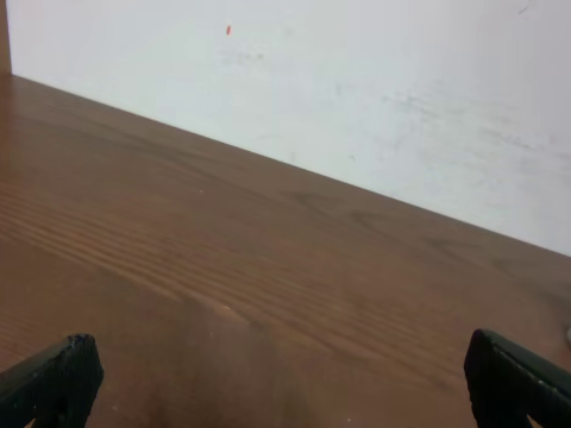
**Question:** For my depth test, please say which of pixel column 75, row 172 and pixel column 57, row 29 is the farther object.
a: pixel column 57, row 29
b: pixel column 75, row 172
**Answer:** a

**Question:** Pixel column 239, row 296 — depth?
a: 60.1 cm
b: 20.4 cm
c: 35.0 cm
**Answer:** c

**Question:** What distance separates pixel column 95, row 64 from the camera?
a: 102.7 cm
b: 62.1 cm
**Answer:** b

**Question:** Work out how far pixel column 444, row 211 is from the camera's viewpoint.
a: 15.5 cm
b: 122.2 cm
c: 61.4 cm
d: 30.9 cm
**Answer:** c

**Question:** Please report the distance between the lens and pixel column 463, row 155.
a: 10.7 cm
b: 18.7 cm
c: 32.6 cm
d: 56.8 cm
**Answer:** d

**Question:** Estimate depth: pixel column 403, row 50.
a: 51.9 cm
b: 24.1 cm
c: 239.4 cm
d: 111.4 cm
**Answer:** a

**Question:** Pixel column 463, row 155 is how far from pixel column 239, row 296?
a: 7.9 cm
b: 13.6 cm
c: 23.4 cm
d: 40.4 cm
**Answer:** d

